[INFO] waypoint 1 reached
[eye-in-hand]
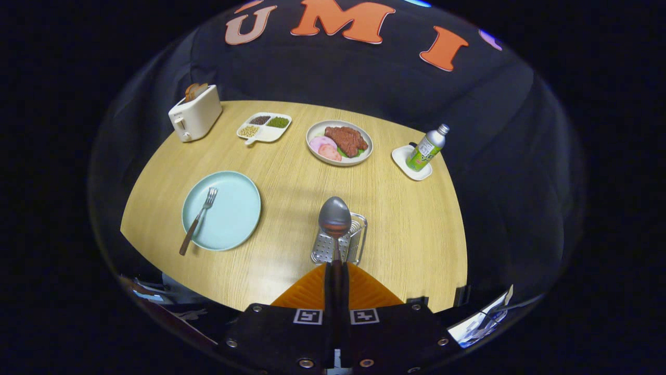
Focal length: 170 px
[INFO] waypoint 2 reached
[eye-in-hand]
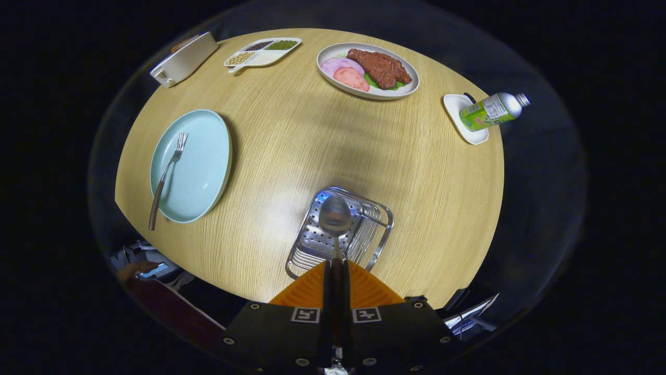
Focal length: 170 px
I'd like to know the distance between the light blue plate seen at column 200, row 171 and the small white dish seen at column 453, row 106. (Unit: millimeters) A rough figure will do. They're about 516 mm apart.
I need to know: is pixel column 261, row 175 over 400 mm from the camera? No.
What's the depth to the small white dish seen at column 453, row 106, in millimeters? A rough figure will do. 263 mm from the camera.
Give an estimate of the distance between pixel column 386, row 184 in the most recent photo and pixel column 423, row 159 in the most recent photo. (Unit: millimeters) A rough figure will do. Around 90 mm.
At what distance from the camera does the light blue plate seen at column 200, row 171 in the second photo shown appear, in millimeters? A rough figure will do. It's 205 mm away.
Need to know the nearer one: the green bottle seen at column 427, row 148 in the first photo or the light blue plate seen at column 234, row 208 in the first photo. The light blue plate is the nearer one.
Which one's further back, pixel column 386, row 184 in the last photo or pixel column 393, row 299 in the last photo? That's pixel column 386, row 184 in the last photo.
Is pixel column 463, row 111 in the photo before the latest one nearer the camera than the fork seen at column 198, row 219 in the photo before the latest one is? No.
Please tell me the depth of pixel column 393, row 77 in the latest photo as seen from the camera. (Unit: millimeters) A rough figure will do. That's 225 mm.
